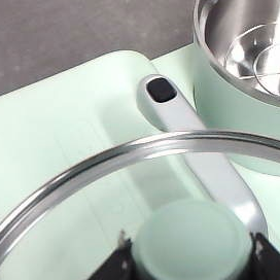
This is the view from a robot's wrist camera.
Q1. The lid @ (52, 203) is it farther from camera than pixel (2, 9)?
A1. no

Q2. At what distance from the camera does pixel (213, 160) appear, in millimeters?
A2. 278 millimeters

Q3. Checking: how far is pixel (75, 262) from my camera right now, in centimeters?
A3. 29.3 centimeters

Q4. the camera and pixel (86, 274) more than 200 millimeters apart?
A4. yes

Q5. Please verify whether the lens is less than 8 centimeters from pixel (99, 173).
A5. no

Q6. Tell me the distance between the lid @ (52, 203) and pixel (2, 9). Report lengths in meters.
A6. 0.440 meters

